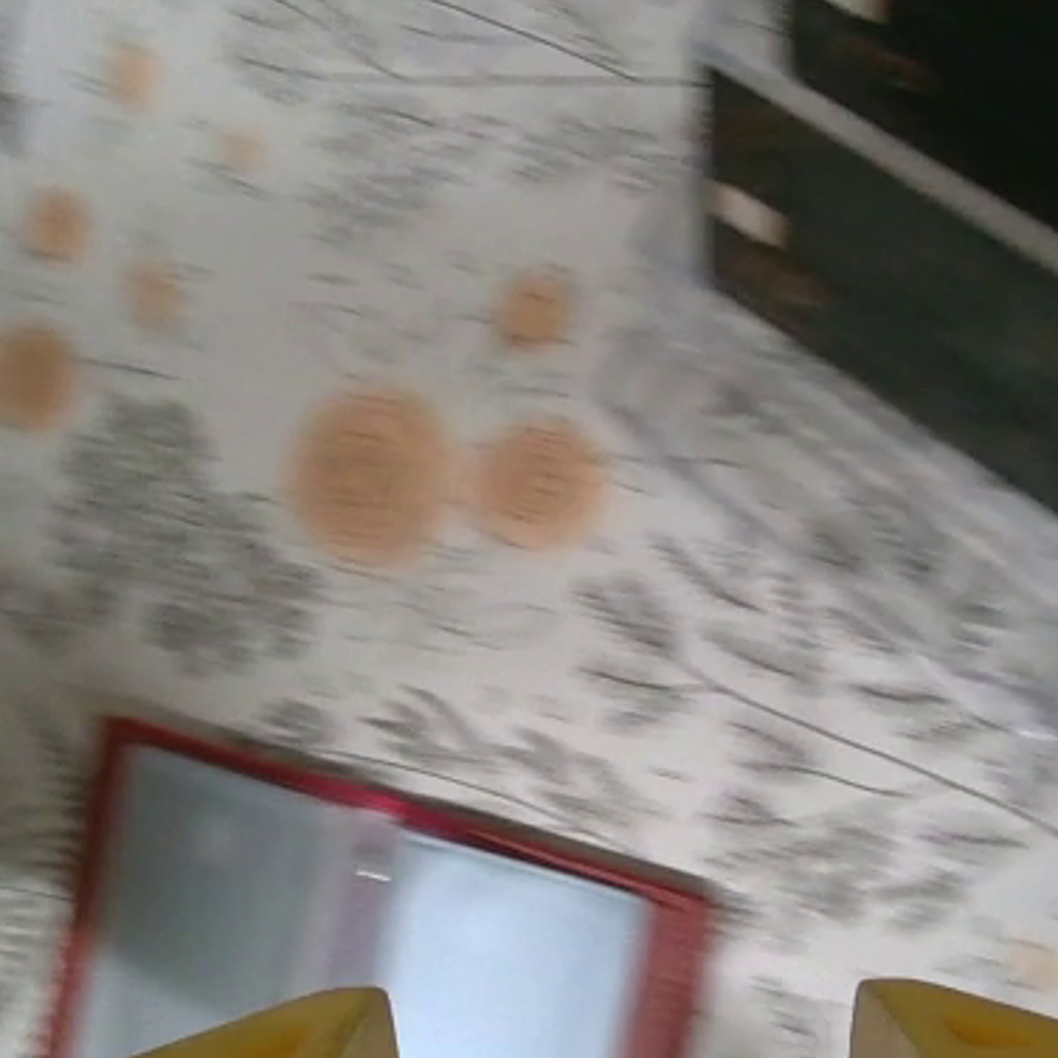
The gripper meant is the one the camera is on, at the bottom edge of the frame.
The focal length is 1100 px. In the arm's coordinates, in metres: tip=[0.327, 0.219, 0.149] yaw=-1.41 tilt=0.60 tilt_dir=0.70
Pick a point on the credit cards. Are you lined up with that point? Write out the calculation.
Credit cards: pixel (983, 308)
Where the gripper would land if lowered vertically: (839, 833)
Gap right in the picture ≈ 0.032 m
Gap up in the picture ≈ 0.085 m
Picture right, in the arm's axes = (cos(yaw), sin(yaw)) = (cos(-1.41), sin(-1.41)) = (0.160, -0.987)
Picture up, in the arm's axes = (-sin(yaw), cos(yaw)) = (0.987, 0.160)
Move = gap right * picture right + gap up * picture up = 0.032 * (0.160, -0.987) + 0.085 * (0.987, 0.160) = (0.089, -0.018) m
Target = tip + move = (0.327, 0.219) + (0.089, -0.018) = (0.416, 0.201) m
Distance to move = sqrt(0.089^2 + (-0.018)^2) = 0.091 m
Lined up (within 0.02 m)? 0.091 >= 0.02, so no
